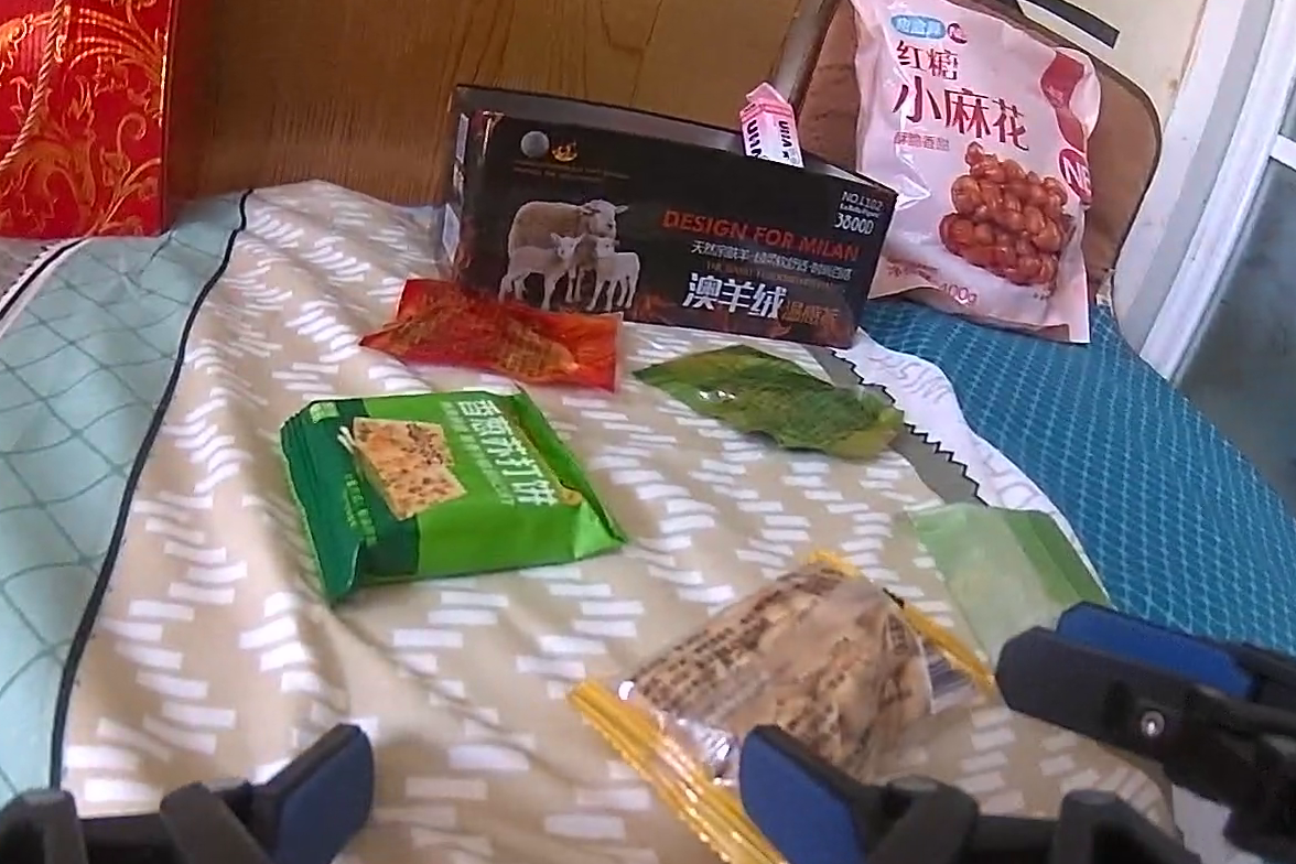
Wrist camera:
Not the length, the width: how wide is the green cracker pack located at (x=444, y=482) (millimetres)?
74 millimetres

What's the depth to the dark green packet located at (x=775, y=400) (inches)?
11.5 inches

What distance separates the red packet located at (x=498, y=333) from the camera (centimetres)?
28.8 centimetres

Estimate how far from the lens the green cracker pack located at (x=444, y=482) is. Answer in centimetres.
20.0 centimetres

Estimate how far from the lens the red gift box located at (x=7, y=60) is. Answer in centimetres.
27.1 centimetres

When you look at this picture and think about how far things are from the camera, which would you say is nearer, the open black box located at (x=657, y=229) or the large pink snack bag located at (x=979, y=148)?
the open black box

